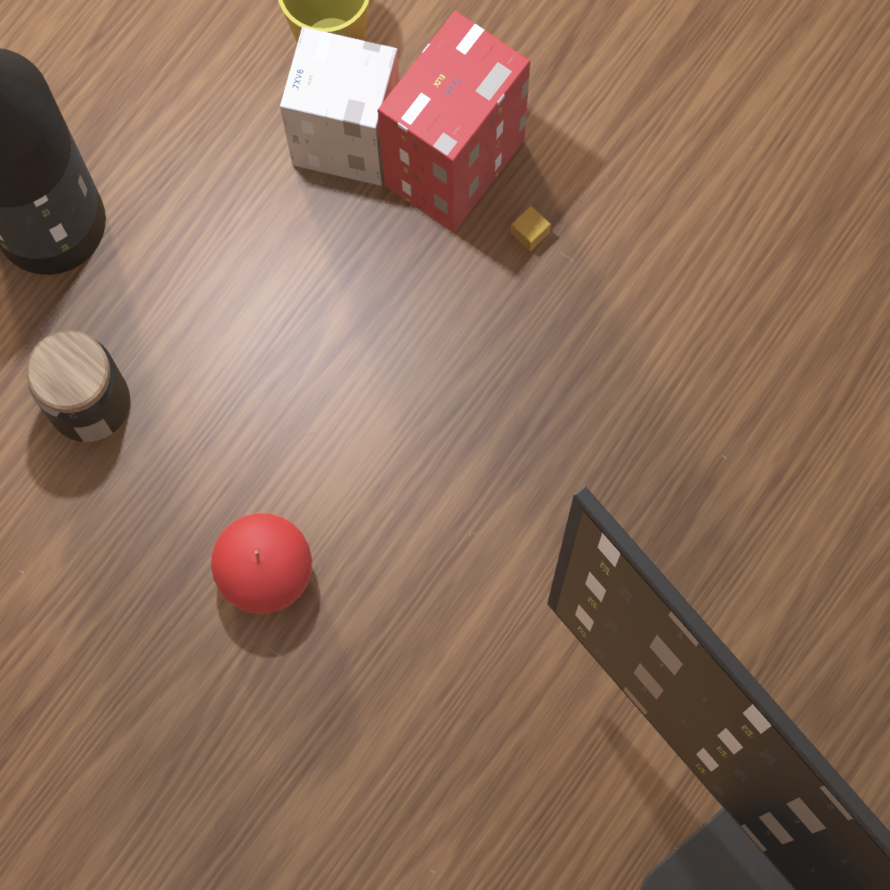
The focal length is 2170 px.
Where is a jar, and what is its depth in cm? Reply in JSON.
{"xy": [77, 385], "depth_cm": 156.7}
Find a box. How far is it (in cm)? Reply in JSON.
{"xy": [337, 104], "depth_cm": 159.1}
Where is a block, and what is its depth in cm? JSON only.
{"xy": [530, 228], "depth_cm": 167.3}
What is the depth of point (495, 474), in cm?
165.0
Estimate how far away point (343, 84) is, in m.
1.594
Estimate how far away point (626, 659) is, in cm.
139.5
